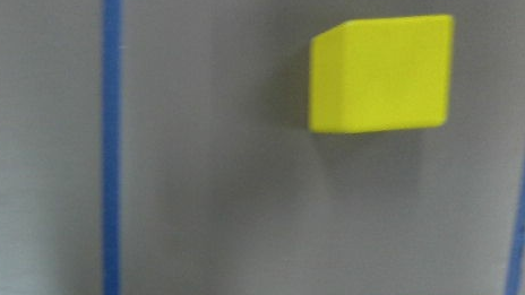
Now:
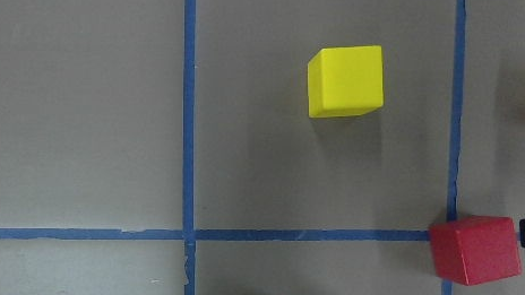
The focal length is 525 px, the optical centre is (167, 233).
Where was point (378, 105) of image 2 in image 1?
[436, 122]
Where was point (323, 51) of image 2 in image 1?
[347, 25]
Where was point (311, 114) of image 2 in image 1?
[316, 128]
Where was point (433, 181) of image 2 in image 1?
[494, 227]
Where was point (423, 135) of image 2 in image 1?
[486, 155]
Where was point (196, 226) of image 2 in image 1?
out of view
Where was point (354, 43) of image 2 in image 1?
[387, 0]
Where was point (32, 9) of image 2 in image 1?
out of view
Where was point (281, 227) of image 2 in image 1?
out of view
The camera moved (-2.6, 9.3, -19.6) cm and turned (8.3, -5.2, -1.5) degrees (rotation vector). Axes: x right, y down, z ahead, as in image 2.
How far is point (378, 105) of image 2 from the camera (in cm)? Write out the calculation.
Match in image 1: (436, 122)
Lens distortion: small
With the camera's turn undone = (436, 122) rotated by (-8.3, 5.2, 1.5) degrees = (495, 204)
Parallax in x = 495 − 378 = 117 px
Pixels from centre = 495 − 167 = 328 px
Depth = (focal length × move right − pixels from centre × move ahead) ÷ parallax = (525 × (-2.6) − 328 × (-19.6)) ÷ 117 = (-1365 − (-6428.8)) ÷ 117 = 5063.8 ÷ 117 = 43.3 cm
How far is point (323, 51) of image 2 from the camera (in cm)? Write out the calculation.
Match in image 1: (347, 25)
Lens distortion: small
With the camera's turn undone = (347, 25) rotated by (-8.3, 5.2, 1.5) degrees = (397, 108)
Parallax in x = 397 − 323 = 74 px
Pixels from centre = 397 − 167 = 230 px
Depth = (focal length × move right − pixels from centre × move ahead) ÷ parallax = (525 × (-2.6) − 230 × (-19.6)) ÷ 74 = (-1365 − (-4508)) ÷ 74 = 3143 ÷ 74 = 42.5 cm
